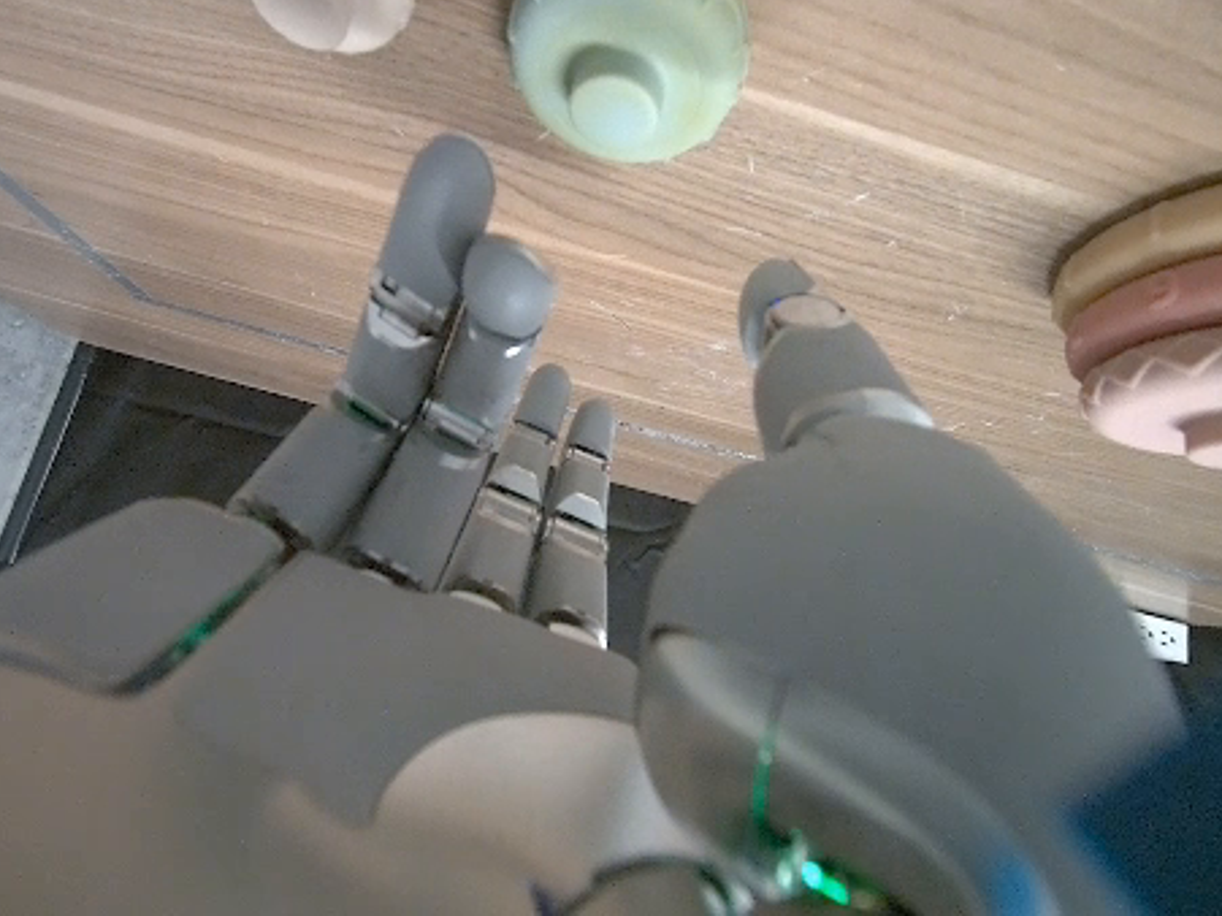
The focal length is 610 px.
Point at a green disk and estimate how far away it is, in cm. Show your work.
Pixel: (632, 42)
Endpoints: (510, 52), (749, 52)
Size in pixels = 749 - 510 = 239 px
Actual size ≈ 6.1 cm
Distance from the camera = focal length · actual size / size in pixels = 610 · 6.1 / 239 = 15.6 cm
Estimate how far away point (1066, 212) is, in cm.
19.1
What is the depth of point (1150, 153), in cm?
16.6
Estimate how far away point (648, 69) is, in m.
0.151
